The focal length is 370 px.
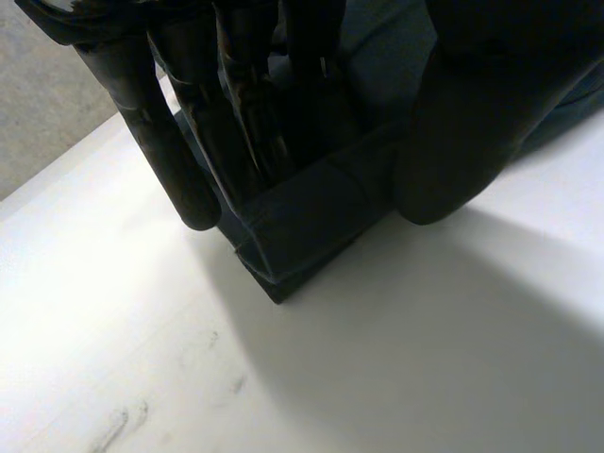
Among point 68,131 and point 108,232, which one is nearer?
point 108,232

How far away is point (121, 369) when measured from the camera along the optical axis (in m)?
0.147

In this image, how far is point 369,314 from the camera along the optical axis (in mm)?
117

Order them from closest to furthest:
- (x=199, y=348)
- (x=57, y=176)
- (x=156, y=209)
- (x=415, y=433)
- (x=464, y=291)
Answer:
(x=415, y=433)
(x=464, y=291)
(x=199, y=348)
(x=156, y=209)
(x=57, y=176)

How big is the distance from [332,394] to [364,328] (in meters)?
0.022

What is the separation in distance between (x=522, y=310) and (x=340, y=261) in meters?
0.059

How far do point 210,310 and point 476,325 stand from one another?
0.321 feet

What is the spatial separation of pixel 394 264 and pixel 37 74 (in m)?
0.617

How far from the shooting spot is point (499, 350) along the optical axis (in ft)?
0.312

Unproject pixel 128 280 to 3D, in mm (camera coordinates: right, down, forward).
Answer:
(-91, 27, 193)

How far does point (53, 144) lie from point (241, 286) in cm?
56.9

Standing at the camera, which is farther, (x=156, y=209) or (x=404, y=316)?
(x=156, y=209)

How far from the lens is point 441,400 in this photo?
90 millimetres

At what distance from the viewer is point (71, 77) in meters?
0.543

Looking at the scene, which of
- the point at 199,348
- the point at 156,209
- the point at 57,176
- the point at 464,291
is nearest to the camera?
the point at 464,291

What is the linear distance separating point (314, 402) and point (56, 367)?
13.3cm

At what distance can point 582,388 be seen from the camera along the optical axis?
3.25 inches

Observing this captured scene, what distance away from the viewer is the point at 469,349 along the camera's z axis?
98mm

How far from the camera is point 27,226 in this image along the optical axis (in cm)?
35.7

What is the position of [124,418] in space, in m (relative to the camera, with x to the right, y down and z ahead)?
(-0.063, 0.066, 0.128)

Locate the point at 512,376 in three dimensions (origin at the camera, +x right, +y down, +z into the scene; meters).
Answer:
(0.051, 0.036, 0.089)

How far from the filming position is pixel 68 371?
16.1cm
